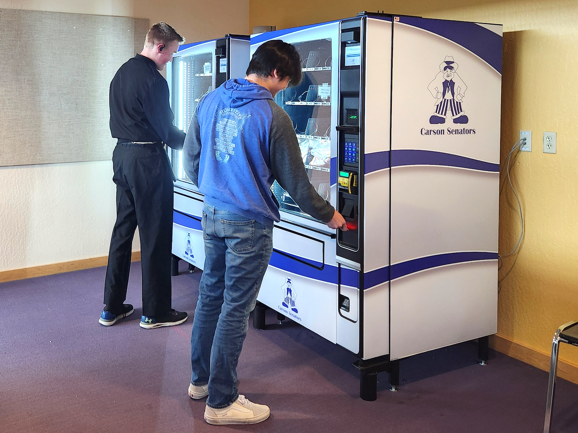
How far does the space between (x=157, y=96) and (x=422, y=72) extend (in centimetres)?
147

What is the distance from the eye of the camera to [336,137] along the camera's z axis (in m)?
2.49

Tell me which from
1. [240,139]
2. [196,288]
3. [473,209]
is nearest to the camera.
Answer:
[240,139]

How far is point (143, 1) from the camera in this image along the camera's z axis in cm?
454

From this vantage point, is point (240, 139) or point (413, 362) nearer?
point (240, 139)

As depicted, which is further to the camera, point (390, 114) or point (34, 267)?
point (34, 267)

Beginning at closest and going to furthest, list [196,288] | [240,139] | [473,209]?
[240,139] < [473,209] < [196,288]

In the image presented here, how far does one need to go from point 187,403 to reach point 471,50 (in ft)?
6.73

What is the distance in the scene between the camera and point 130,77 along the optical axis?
124 inches

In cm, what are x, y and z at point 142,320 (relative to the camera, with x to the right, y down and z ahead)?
(-87, 62, 338)

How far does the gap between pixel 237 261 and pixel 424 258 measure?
3.09 feet

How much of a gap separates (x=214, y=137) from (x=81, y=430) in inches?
51.0

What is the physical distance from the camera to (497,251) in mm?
2871

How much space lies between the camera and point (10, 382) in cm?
269

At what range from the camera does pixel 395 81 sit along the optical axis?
7.98 ft

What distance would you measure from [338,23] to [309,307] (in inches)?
53.1

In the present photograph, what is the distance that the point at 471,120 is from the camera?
2693 mm

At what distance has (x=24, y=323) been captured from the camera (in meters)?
3.41

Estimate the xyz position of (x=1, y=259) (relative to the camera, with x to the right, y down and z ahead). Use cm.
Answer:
(-213, 32, 421)

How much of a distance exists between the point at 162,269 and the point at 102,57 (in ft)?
6.59

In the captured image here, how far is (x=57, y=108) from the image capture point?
4281 millimetres

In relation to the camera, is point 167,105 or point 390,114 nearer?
point 390,114

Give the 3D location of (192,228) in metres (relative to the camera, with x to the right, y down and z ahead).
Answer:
(-0.66, 0.08, 3.92)
